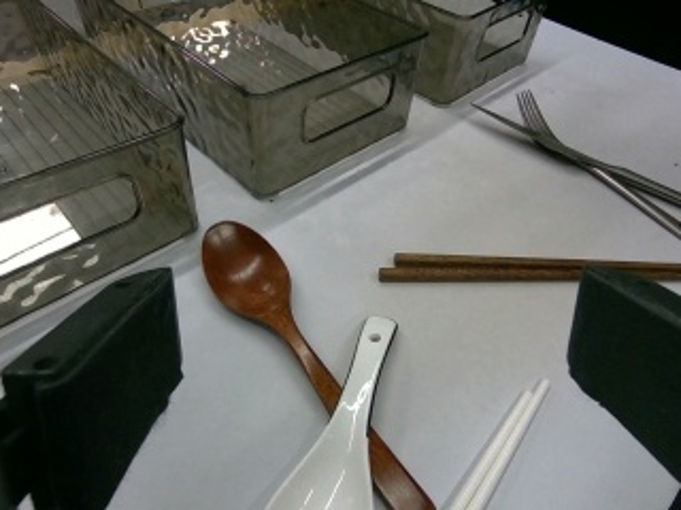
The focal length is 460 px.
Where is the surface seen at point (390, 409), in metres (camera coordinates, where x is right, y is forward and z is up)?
(0.023, 0.218, -0.073)

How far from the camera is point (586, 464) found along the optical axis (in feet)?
0.68

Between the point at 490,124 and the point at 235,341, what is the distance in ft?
0.94

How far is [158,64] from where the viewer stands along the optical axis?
12.54 inches

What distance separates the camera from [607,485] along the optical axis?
201 millimetres

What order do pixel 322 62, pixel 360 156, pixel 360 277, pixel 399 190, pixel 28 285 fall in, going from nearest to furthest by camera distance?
pixel 28 285 < pixel 360 277 < pixel 399 190 < pixel 360 156 < pixel 322 62

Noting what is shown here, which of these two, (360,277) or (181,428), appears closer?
(181,428)

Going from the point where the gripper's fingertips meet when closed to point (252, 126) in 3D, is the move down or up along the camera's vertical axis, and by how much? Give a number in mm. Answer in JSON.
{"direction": "up", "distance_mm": 82}

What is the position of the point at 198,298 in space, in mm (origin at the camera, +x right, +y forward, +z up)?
(-77, 252, -24)

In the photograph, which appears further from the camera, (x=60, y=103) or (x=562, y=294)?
(x=60, y=103)

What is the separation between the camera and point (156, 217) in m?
0.25

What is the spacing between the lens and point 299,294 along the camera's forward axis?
25.9cm

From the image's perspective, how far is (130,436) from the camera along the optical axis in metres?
0.07

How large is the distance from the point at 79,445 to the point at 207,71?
0.26 m

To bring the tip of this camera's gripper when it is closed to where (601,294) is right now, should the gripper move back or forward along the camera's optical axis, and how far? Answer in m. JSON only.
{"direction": "back", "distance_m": 0.029}

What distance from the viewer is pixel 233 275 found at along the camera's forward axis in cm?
25.0

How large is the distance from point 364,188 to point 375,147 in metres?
0.05

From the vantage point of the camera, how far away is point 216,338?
23.6cm

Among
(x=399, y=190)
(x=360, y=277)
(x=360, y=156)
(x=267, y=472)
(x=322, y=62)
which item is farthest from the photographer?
(x=322, y=62)

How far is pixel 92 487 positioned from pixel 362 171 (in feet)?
0.97

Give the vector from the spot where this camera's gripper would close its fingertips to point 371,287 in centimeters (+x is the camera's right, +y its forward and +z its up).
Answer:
(0.9, 15.2, -1.1)

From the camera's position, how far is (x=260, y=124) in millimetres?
265

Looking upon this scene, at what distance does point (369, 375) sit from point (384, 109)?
0.20 metres

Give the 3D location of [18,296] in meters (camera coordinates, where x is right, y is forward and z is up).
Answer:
(-0.157, 0.222, -0.020)

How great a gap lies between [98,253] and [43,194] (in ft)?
0.16

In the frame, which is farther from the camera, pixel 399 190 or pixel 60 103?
pixel 60 103

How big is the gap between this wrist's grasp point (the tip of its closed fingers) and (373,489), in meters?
0.12
